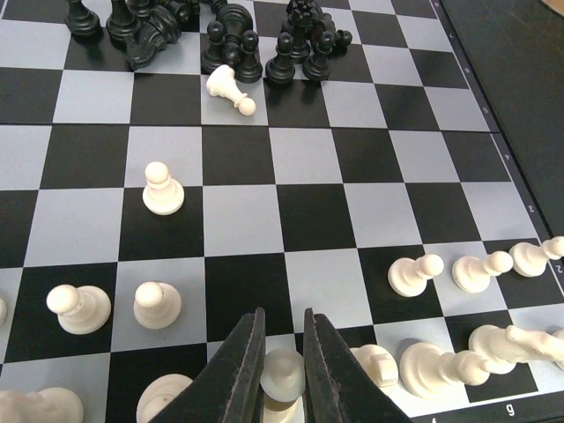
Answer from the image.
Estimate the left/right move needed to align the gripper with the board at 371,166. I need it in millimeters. 40 millimeters to the right.
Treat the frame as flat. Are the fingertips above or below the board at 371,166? Below.
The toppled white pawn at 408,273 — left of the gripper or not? No.
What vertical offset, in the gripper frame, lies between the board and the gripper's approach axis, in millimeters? 20 millimeters up.
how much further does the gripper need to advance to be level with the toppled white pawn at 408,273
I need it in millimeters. 42 millimeters.
